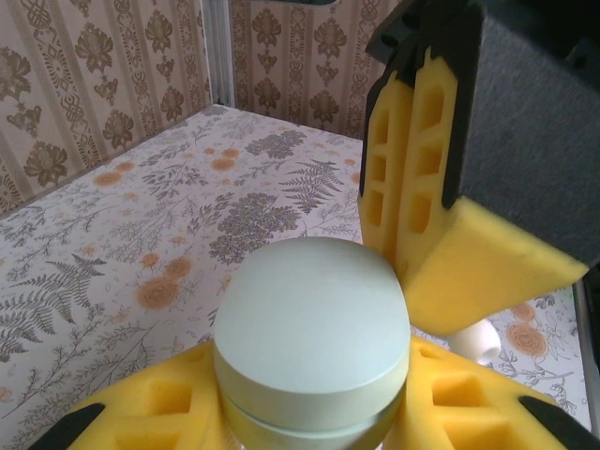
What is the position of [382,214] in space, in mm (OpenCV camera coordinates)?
(23, -3, 104)

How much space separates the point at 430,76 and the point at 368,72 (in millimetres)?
679

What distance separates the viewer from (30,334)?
1.175 feet

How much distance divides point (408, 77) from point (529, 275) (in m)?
0.058

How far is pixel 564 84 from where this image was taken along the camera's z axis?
2.70 inches

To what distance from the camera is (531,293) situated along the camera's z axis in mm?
80

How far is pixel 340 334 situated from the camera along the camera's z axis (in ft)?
0.218

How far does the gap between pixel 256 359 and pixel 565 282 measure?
0.216ft

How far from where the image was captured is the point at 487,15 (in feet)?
0.216

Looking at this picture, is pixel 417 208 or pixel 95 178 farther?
pixel 95 178

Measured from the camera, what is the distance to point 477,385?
0.218ft

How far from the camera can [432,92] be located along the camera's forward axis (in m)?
0.083

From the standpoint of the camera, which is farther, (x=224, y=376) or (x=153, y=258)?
(x=153, y=258)

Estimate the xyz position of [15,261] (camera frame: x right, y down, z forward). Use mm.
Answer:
(-344, 42, 432)

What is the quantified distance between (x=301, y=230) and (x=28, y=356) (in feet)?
1.063

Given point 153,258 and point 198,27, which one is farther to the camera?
point 198,27

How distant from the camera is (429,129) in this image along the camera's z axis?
3.23 inches

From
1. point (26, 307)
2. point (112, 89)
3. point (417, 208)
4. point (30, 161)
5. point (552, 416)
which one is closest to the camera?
point (552, 416)

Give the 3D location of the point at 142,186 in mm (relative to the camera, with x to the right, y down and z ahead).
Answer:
(-248, -61, 564)

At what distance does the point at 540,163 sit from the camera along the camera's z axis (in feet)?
0.231

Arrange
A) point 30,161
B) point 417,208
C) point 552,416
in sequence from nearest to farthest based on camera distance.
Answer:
point 552,416, point 417,208, point 30,161

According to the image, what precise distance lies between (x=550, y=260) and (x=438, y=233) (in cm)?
2.3

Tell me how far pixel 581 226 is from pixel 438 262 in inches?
1.15
